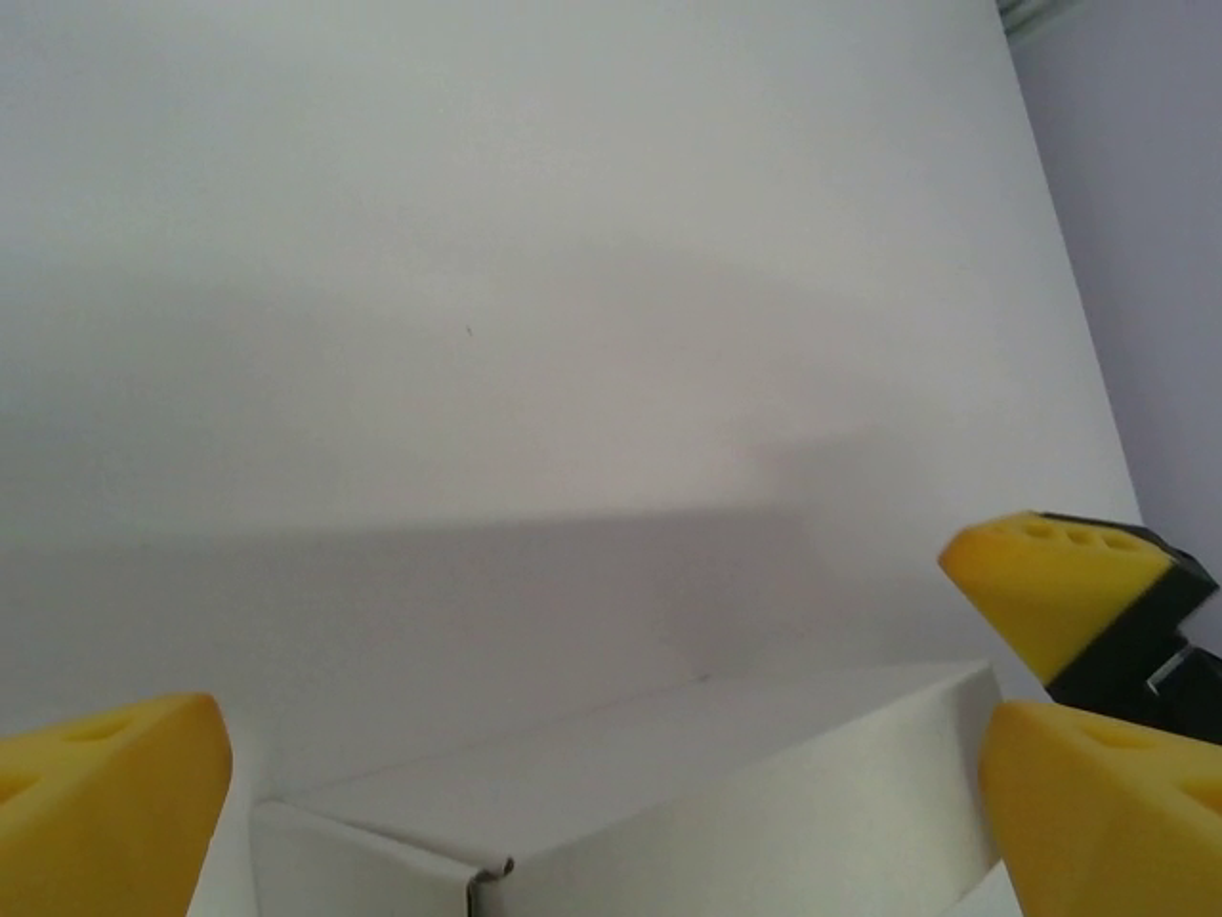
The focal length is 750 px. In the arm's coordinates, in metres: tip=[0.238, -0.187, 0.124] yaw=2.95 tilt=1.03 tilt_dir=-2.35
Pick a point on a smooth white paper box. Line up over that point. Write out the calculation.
Smooth white paper box: at (816, 793)
Going straight down, the gripper lands at: (291, 725)
Error right in the image ≈ 0.069 m
Error up in the image ≈ -0.011 m
Image right, in the arm's axes = (cos(yaw), sin(yaw)) = (cos(2.95), sin(2.95)) = (-0.982, 0.190)
Image up, in the arm's axes = (-sin(yaw), cos(yaw)) = (-0.190, -0.982)
Move = error right × image right + error up × image up = 0.069 × (-0.982, 0.190) + (-0.011) × (-0.190, -0.982) = (-0.066, 0.024) m
Goal = tip + move = (0.238, -0.187) + (-0.066, 0.024) = (0.172, -0.163) m
Length of the move = √((-0.066)² + 0.024²) = 0.070 m
Already lined up (within 0.02 m)? 0.070 ≥ 0.02, so no
